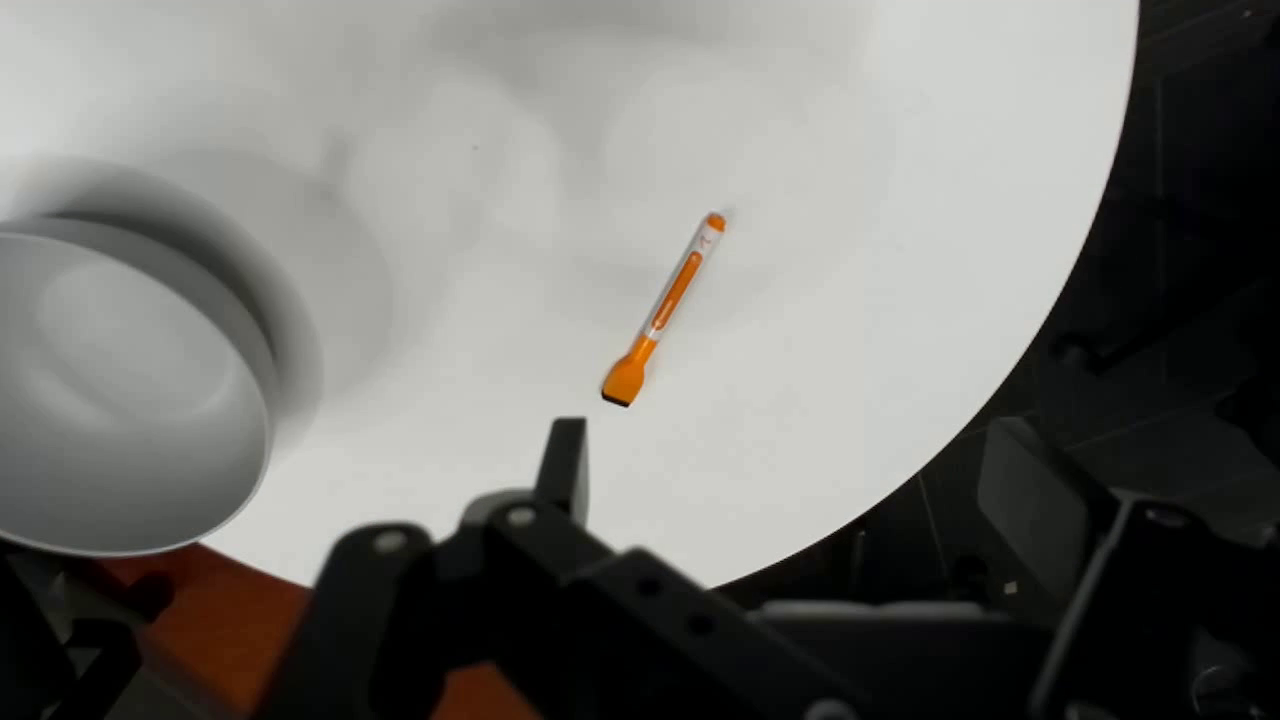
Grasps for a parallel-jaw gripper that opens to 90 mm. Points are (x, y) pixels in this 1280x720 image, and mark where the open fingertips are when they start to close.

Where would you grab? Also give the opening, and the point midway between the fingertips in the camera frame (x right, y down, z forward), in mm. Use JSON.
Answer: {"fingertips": [[625, 323], [673, 346]], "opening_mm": 31, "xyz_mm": [2, -15, 409]}

